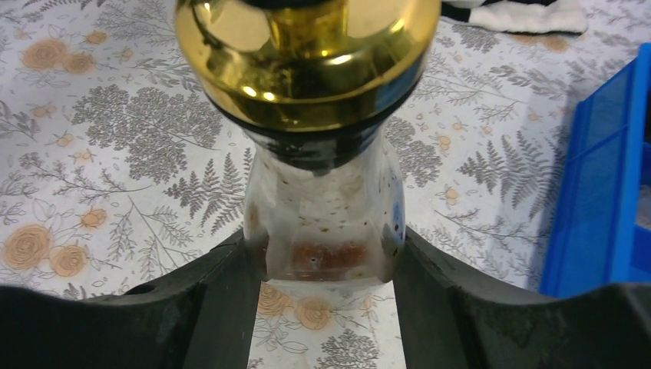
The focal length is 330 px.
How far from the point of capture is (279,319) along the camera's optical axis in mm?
272

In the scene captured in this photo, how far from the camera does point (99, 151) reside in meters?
0.32

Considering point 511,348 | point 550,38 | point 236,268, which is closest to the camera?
point 511,348

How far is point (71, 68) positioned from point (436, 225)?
0.42m

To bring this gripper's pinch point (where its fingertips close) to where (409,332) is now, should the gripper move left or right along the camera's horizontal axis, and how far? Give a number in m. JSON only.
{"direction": "right", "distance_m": 0.028}

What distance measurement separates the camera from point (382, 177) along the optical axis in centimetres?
8.9

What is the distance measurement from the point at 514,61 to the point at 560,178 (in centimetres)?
15.3

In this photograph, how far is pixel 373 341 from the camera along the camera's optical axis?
269mm

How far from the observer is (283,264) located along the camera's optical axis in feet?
0.34

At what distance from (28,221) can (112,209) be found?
0.236ft

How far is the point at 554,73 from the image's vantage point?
0.39m

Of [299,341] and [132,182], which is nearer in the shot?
[299,341]

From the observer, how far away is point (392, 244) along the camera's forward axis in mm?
106

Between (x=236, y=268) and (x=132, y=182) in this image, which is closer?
(x=236, y=268)

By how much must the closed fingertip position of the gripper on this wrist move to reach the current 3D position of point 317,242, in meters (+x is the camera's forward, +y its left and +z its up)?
(-0.057, 0.002, 0.003)

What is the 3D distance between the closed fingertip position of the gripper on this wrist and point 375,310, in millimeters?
160

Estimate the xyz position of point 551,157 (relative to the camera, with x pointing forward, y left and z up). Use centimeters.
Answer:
(34.4, -23.3, 3.2)

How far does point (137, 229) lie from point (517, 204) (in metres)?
0.36

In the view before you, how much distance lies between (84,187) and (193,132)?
0.11m

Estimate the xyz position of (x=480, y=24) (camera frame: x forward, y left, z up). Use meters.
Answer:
(0.403, -0.186, 0.200)

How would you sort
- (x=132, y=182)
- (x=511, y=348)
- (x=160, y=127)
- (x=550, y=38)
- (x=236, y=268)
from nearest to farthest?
(x=511, y=348) < (x=236, y=268) < (x=132, y=182) < (x=160, y=127) < (x=550, y=38)

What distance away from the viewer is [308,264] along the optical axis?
9.9 cm

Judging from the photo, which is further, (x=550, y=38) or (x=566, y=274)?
(x=550, y=38)

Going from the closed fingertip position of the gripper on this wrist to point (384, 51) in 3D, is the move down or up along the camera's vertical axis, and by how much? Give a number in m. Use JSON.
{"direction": "up", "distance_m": 0.039}

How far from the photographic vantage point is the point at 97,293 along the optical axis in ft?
0.90

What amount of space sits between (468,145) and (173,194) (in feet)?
0.98

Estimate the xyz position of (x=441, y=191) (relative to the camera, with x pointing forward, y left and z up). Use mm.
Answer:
(323, -109, -3)
